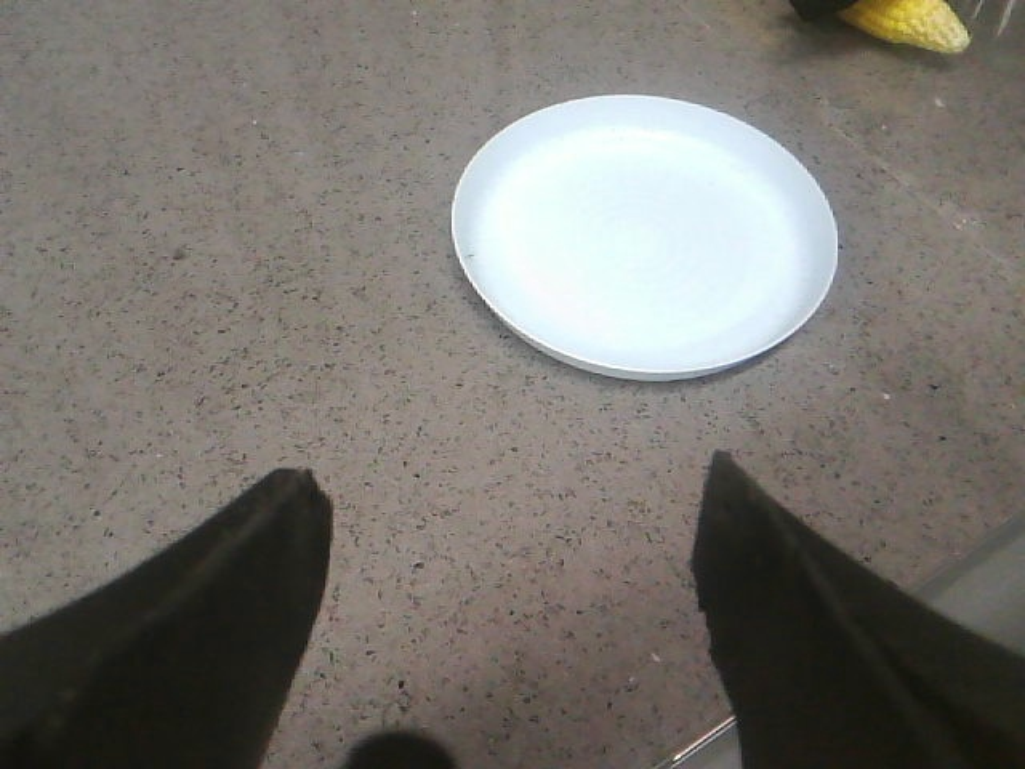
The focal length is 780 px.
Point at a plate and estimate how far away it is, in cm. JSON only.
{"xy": [638, 233], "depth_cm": 39.4}
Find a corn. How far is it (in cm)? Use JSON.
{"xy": [931, 24], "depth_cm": 46.2}
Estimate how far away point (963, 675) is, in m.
0.068
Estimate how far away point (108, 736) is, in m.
0.068
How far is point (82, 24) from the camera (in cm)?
50.1
